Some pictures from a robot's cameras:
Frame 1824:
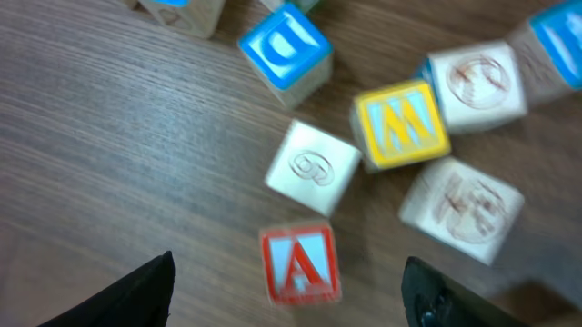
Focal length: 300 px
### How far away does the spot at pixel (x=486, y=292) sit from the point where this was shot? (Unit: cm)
13.8

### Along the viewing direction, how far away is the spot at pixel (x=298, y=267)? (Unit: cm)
11.8

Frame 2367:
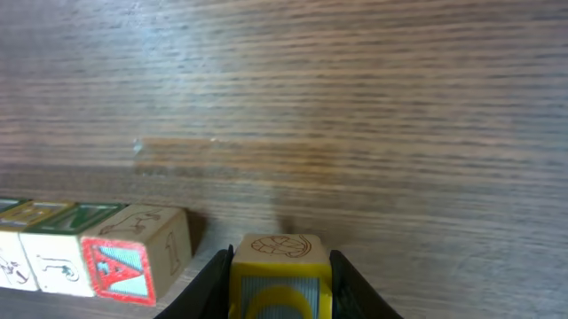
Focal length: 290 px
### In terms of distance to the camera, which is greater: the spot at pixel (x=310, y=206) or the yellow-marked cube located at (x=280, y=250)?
spot at pixel (x=310, y=206)

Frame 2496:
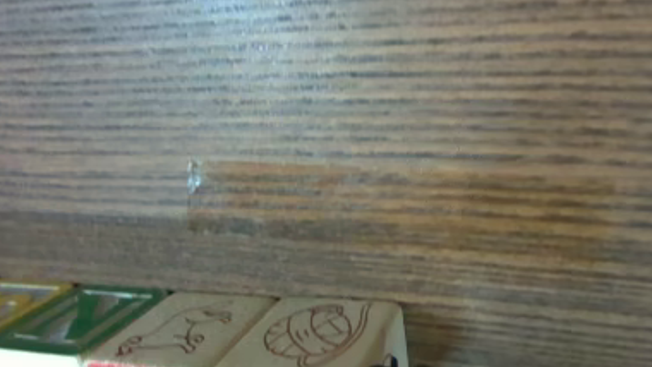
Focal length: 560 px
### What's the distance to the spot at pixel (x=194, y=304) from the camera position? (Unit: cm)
13.5

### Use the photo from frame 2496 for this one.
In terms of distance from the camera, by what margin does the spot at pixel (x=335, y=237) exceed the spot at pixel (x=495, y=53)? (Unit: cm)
2.4

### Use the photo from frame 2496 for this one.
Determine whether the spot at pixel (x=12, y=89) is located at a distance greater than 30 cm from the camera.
Nope

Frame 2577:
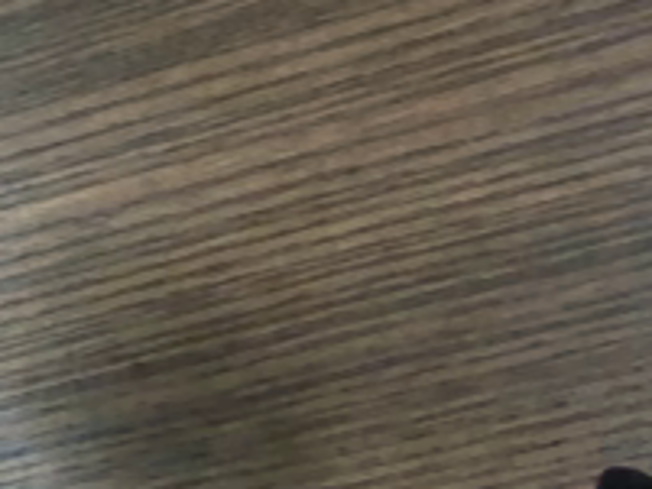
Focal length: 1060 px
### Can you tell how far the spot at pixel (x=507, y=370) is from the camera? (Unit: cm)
14.6

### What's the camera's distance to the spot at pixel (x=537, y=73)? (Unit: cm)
14.3

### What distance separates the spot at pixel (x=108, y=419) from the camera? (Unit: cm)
14.4

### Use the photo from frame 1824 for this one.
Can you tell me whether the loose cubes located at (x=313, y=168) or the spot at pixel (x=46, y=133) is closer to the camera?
loose cubes located at (x=313, y=168)

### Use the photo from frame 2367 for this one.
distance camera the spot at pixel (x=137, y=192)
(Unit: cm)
13.7

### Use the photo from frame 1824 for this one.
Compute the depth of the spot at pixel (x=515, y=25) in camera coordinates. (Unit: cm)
14.6

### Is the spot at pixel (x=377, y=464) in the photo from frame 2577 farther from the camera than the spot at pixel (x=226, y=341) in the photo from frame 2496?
Yep

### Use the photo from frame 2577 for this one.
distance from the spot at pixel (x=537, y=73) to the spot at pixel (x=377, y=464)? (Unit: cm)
5.5

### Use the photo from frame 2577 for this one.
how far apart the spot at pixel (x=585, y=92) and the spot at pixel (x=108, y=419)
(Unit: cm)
7.6

